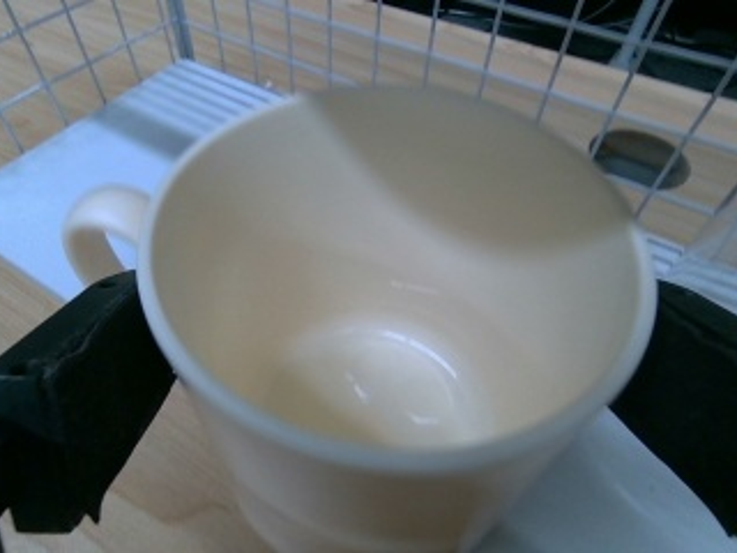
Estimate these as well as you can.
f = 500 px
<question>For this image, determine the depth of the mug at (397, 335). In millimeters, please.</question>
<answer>126 millimeters</answer>
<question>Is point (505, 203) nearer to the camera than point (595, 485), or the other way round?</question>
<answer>point (505, 203)</answer>
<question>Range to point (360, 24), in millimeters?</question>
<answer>349 millimeters</answer>
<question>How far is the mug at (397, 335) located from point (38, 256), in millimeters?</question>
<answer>156 millimeters</answer>
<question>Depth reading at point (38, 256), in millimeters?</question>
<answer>192 millimeters</answer>
